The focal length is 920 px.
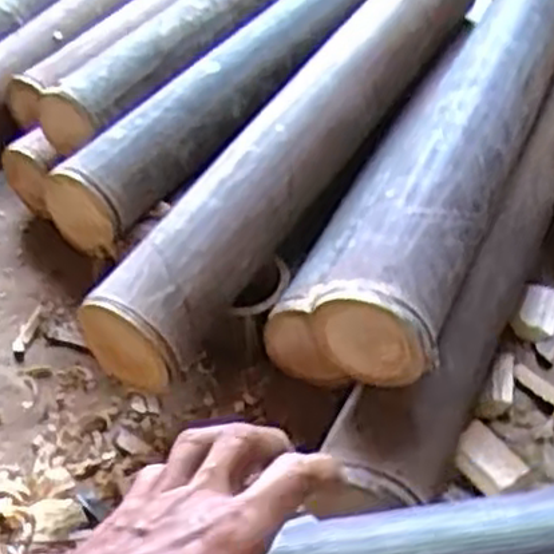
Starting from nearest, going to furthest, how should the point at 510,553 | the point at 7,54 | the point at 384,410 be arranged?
1. the point at 510,553
2. the point at 384,410
3. the point at 7,54

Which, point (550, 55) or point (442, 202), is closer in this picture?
point (442, 202)

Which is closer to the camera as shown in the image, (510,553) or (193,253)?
(510,553)

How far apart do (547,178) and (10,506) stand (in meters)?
0.493

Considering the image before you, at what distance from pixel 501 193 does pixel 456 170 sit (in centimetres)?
5.7

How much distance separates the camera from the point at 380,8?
0.847m

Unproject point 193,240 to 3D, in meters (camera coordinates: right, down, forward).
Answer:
(-0.059, -0.026, 0.645)

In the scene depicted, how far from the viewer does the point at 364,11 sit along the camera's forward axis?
83.9cm

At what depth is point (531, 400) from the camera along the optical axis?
68.6cm

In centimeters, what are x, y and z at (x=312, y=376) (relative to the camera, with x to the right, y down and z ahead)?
(2.7, 7.5, 69.7)

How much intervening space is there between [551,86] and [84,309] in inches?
17.36

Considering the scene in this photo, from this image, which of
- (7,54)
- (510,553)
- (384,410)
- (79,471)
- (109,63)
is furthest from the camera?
(7,54)

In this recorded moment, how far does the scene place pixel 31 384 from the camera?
28.25 inches

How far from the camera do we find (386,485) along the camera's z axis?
56.2cm

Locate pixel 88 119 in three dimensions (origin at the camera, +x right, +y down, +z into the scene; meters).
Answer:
(-0.160, -0.134, 0.774)

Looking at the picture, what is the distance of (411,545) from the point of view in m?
0.490

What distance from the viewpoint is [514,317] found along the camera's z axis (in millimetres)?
715

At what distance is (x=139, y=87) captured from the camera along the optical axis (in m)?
0.791

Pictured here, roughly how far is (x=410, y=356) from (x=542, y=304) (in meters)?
0.195

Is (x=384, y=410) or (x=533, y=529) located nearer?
(x=533, y=529)

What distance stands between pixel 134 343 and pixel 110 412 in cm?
9.2

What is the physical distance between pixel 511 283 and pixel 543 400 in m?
0.093

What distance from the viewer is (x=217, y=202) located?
66.5 cm
